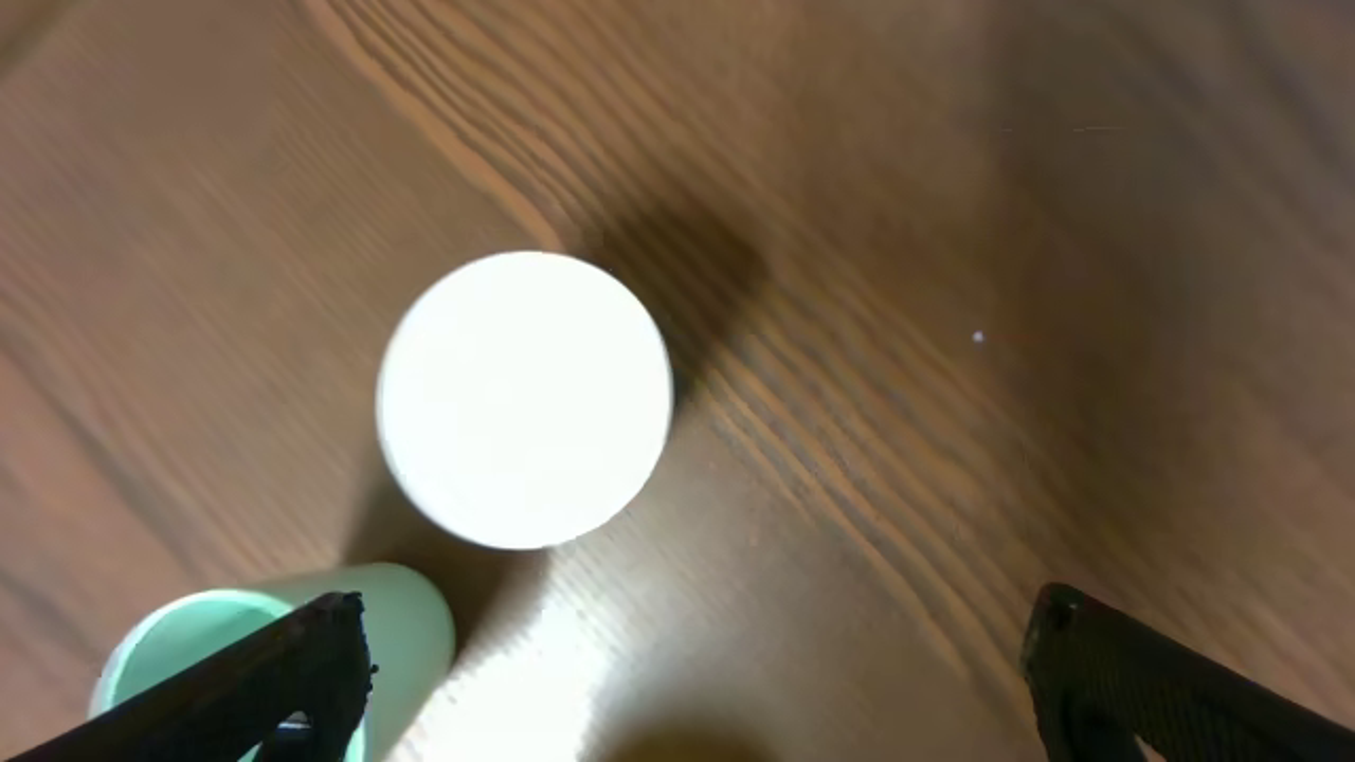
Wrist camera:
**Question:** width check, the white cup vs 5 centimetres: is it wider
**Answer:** Yes.

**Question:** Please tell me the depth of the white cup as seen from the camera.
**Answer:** 18.5 centimetres.

